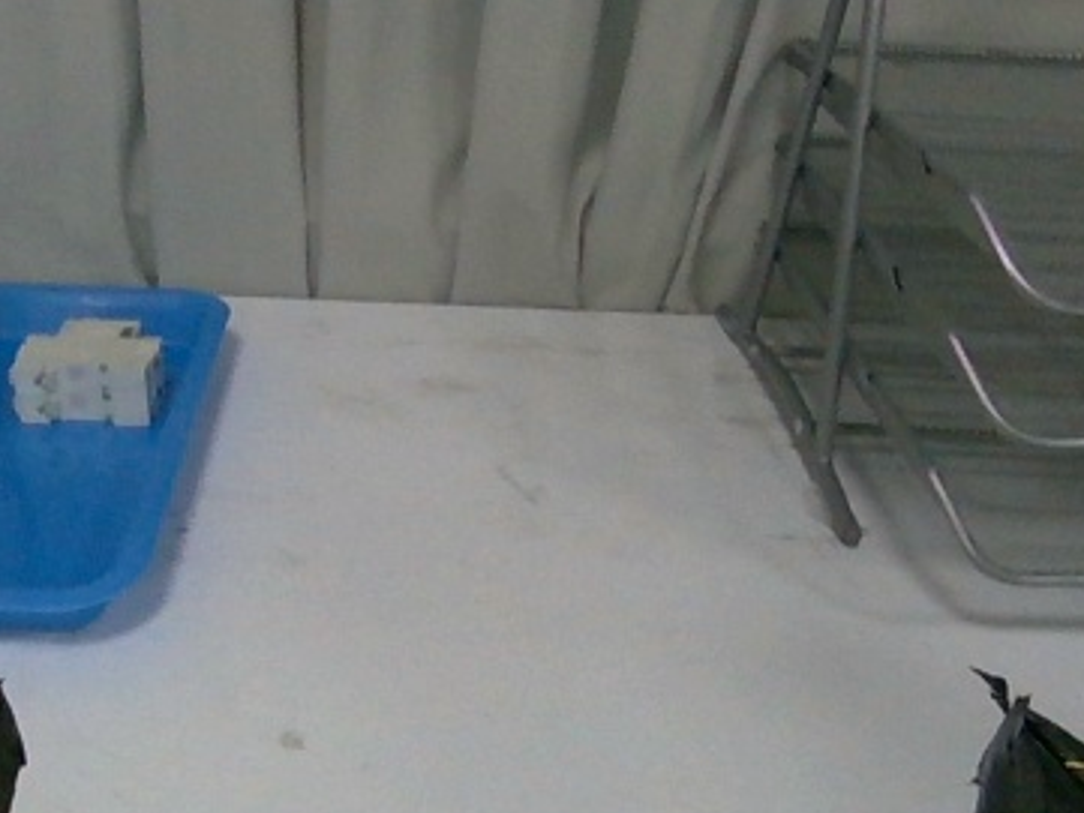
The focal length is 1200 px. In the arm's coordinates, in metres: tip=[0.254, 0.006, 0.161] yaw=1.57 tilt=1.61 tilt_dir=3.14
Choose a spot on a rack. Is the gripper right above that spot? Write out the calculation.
Rack: at (995, 226)
Going straight down, the gripper lands: below the image
Offset right in the image ≈ 0.237 m
Offset up in the image ≈ 0.369 m
Image right, in the arm's axes = (cos(yaw), sin(yaw)) = (cos(1.57), sin(1.57)) = (0.001, 1.000)
Image up, in the arm's axes = (-sin(yaw), cos(yaw)) = (-1.000, 0.001)
Move = offset right × image right + offset up × image up = 0.237 × (0.001, 1.000) + 0.369 × (-1.000, 0.001) = (-0.369, 0.237) m
New position = tip + move = (0.254, 0.006) + (-0.369, 0.237) = (-0.115, 0.243) m
Length of the move = √((-0.369)² + 0.237²) = 0.439 m
Lined up (within 0.02 m)? 0.439 ≥ 0.02, so no
